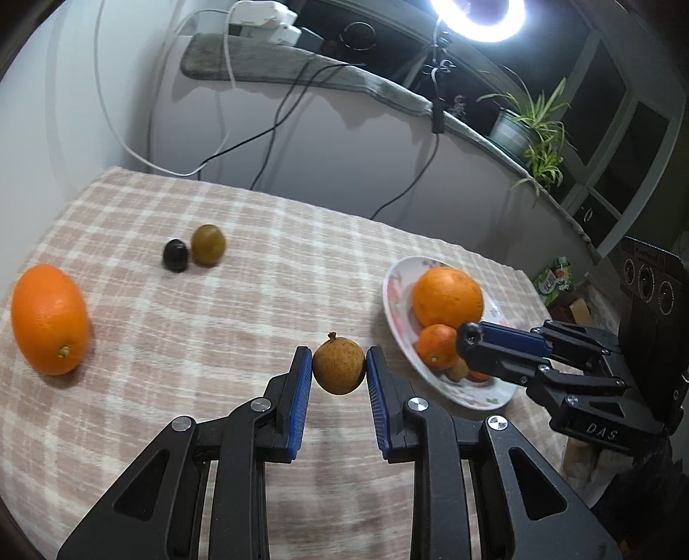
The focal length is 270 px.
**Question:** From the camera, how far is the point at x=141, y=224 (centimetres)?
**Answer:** It's 20.7 cm away.

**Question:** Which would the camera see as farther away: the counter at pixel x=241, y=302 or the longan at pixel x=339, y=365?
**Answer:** It would be the counter.

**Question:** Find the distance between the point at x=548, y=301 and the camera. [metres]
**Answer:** 0.737 m.

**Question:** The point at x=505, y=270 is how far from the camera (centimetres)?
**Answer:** That's 47.9 cm.

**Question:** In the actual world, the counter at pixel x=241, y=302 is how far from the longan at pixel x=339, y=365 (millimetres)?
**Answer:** 118 mm or so.

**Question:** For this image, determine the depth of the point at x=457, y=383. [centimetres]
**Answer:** The point at x=457, y=383 sits about 21.7 cm away.

